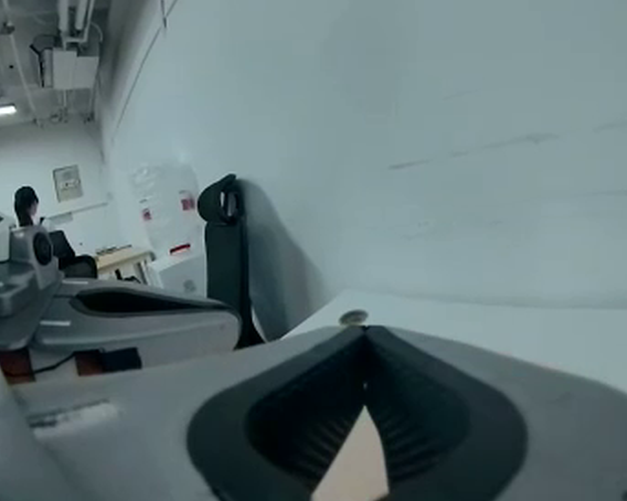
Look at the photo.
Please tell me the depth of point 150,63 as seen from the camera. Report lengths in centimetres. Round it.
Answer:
around 139 centimetres
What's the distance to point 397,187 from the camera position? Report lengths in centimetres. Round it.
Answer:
around 57 centimetres
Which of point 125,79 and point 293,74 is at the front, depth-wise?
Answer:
point 293,74
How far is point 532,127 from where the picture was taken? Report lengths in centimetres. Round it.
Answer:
around 33 centimetres
